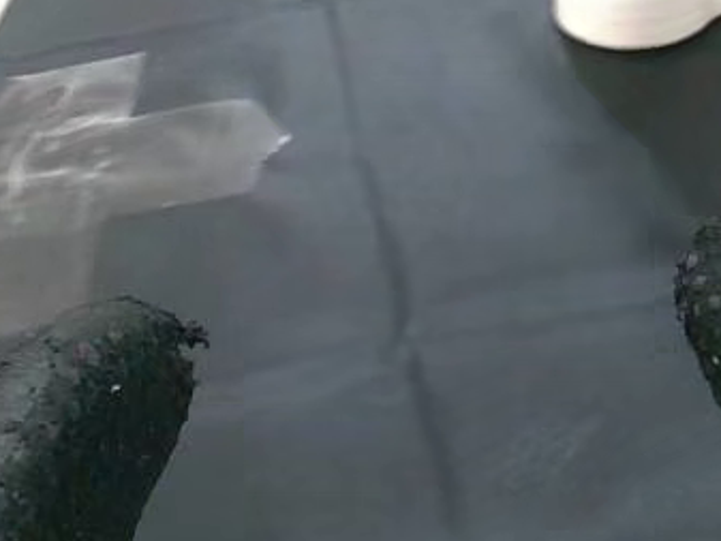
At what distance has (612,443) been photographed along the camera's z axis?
0.178 meters

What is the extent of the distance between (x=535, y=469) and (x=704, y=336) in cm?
8.9

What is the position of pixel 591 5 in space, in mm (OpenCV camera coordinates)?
(72, -84, 271)

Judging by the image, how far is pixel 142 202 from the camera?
267mm

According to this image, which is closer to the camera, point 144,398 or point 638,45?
point 144,398

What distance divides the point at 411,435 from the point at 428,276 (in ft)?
0.156

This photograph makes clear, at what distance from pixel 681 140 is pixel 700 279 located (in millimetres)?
162

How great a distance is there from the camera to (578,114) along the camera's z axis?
0.259 metres

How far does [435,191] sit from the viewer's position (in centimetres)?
24.5

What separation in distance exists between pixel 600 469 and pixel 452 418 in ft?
0.107

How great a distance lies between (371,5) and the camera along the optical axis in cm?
33.6

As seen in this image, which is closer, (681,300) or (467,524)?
(681,300)

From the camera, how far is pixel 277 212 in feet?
0.824

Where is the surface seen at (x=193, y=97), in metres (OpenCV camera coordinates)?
(-0.059, -0.061, 0.308)

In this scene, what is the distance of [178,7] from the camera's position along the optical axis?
1.198 feet

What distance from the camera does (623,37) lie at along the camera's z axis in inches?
10.73

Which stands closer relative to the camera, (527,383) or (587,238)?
(527,383)

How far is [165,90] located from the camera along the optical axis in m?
0.315

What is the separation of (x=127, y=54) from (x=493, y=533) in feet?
0.812

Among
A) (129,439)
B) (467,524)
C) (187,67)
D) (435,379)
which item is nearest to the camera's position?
(129,439)

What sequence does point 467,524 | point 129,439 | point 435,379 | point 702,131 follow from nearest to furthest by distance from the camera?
point 129,439 → point 467,524 → point 435,379 → point 702,131

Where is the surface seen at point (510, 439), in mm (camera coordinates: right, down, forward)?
(31, 35, 183)

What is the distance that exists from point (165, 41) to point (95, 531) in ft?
0.973
